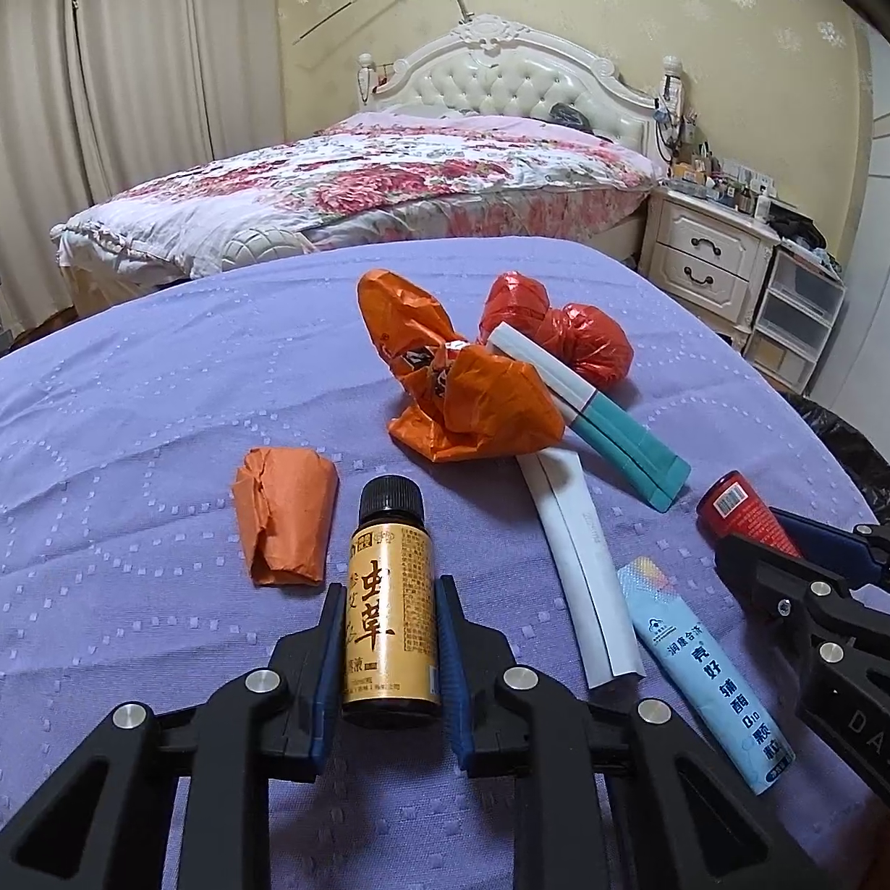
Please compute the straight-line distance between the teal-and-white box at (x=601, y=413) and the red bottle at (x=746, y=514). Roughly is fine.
~0.07 meters
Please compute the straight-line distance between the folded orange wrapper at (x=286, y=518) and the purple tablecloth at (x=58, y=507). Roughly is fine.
~0.12 meters
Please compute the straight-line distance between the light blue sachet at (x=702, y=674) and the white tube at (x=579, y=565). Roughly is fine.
~0.05 meters
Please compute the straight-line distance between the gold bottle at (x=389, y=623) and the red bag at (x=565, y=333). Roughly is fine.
~0.15 meters
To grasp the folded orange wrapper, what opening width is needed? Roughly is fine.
~0.03 meters
